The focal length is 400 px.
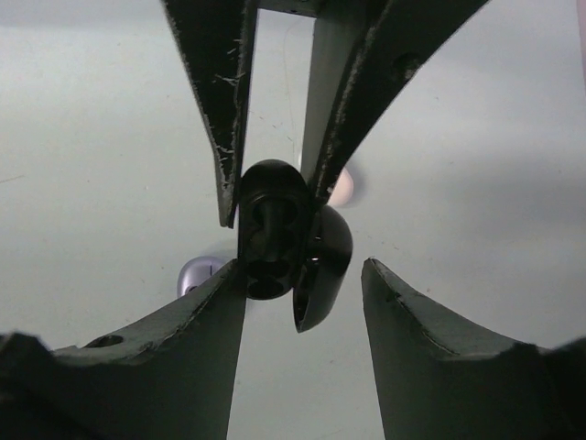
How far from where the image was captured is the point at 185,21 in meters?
0.084

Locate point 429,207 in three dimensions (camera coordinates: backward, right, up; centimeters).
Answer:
(-42.5, 15.0, 1.3)

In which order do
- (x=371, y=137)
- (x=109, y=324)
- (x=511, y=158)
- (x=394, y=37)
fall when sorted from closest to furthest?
1. (x=394, y=37)
2. (x=109, y=324)
3. (x=371, y=137)
4. (x=511, y=158)

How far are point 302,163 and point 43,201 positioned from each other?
0.290 meters

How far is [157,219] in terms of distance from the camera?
360 millimetres

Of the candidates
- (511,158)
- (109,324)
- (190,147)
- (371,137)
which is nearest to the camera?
(109,324)

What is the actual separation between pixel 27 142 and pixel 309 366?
1.052 feet

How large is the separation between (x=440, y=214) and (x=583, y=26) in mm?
345

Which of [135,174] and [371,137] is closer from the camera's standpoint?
[135,174]

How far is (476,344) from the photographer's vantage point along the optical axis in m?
0.069

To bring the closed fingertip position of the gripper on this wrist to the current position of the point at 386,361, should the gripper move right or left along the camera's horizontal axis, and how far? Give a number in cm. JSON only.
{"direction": "right", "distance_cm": 2.1}

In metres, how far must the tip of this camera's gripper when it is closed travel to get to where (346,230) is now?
0.029

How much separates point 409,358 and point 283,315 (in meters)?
0.302

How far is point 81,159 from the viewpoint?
1.153 feet

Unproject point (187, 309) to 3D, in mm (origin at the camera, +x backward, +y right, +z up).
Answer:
(-94, -25, -21)

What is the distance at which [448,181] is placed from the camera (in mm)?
434

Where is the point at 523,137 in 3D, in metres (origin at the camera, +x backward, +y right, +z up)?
(-0.465, 0.279, 0.099)

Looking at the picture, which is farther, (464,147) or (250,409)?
(464,147)

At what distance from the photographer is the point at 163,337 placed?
75 mm

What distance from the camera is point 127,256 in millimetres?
351

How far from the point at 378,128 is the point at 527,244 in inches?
8.79

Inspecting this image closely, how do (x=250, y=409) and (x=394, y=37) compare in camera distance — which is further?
(x=250, y=409)

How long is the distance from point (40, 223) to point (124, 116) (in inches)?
4.59

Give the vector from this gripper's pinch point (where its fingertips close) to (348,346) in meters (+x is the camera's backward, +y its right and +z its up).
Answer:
(-0.237, 0.051, -0.107)

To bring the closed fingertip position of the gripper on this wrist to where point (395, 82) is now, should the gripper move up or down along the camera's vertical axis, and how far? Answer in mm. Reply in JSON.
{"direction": "up", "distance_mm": 52}

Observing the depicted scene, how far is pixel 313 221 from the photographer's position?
131mm

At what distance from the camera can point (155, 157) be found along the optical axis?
36.6cm
